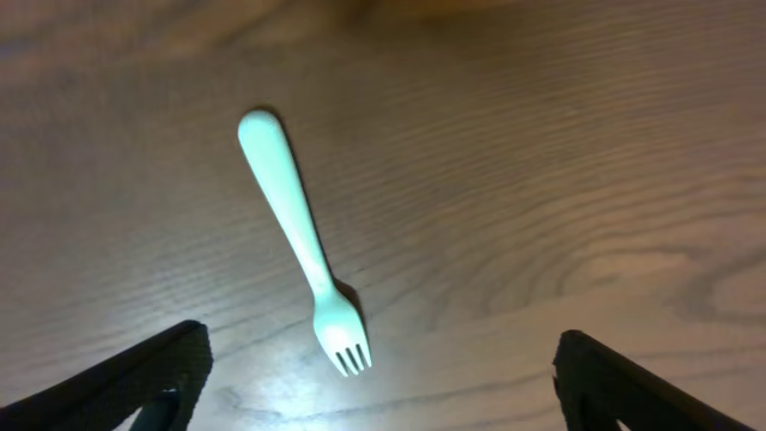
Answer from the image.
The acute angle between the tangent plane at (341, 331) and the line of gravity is 87 degrees.
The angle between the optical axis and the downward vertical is 14 degrees.
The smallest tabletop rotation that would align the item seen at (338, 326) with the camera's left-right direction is 71 degrees.
